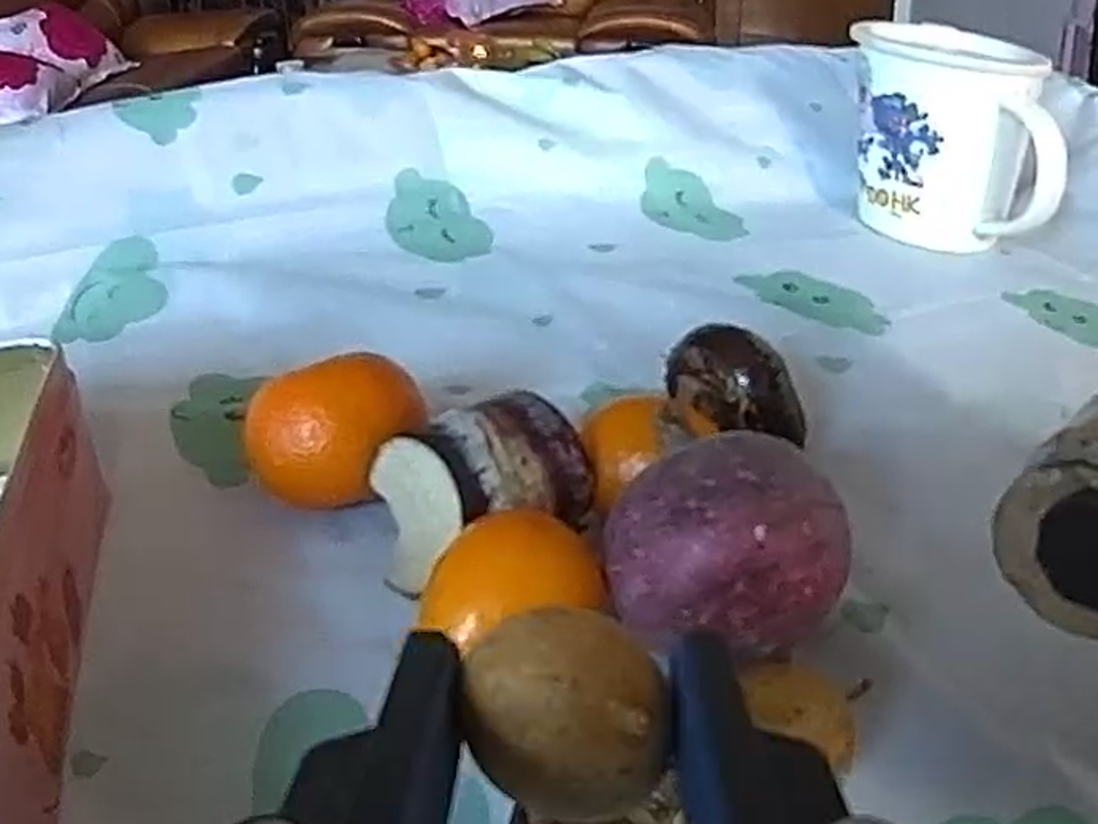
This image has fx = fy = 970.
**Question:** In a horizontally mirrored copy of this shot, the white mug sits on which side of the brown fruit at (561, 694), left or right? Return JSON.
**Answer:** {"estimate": "left"}

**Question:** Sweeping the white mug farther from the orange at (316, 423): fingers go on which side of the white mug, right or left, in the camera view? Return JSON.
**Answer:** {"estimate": "left"}

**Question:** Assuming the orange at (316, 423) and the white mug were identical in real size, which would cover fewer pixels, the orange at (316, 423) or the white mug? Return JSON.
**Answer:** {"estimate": "the white mug"}

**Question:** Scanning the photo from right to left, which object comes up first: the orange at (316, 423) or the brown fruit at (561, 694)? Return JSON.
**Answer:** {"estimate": "the brown fruit"}

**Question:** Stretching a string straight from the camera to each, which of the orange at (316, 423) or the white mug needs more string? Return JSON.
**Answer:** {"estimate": "the white mug"}

